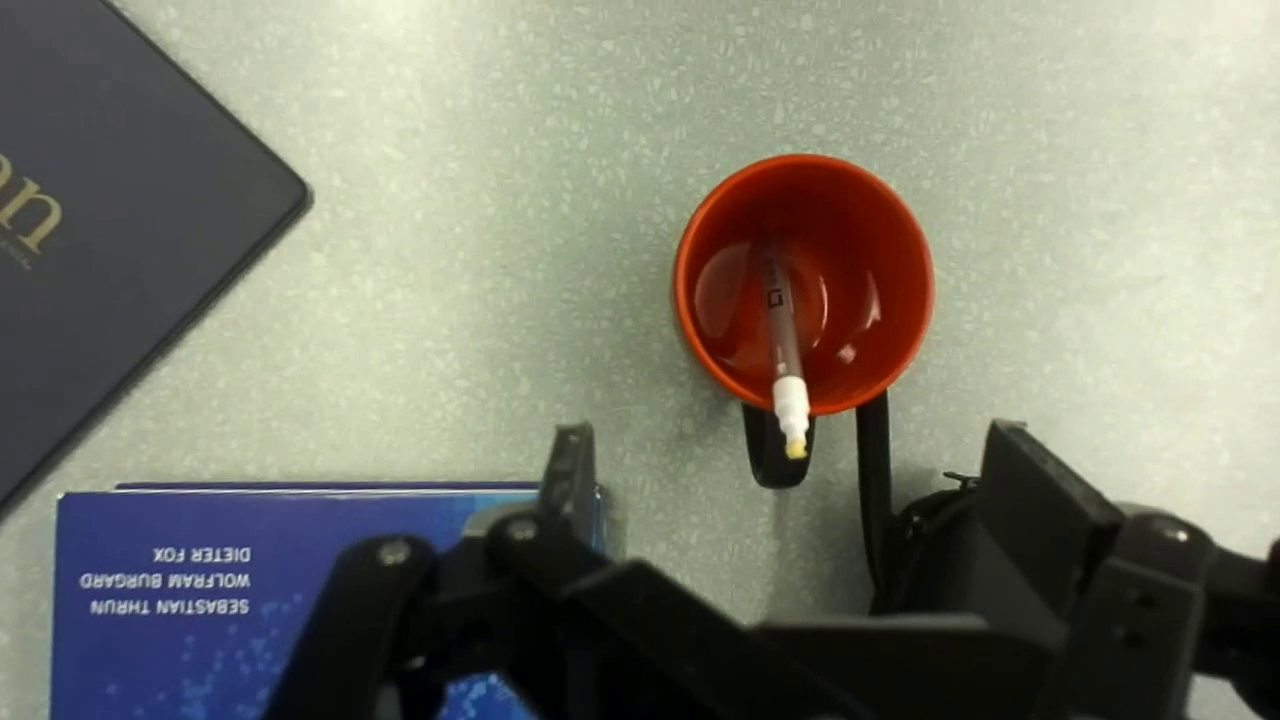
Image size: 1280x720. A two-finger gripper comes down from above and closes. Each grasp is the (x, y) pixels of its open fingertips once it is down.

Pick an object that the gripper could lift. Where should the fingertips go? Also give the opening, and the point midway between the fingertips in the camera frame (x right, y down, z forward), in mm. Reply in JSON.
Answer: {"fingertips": [[737, 432], [940, 285]], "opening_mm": 90, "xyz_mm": [70, -2, 260]}

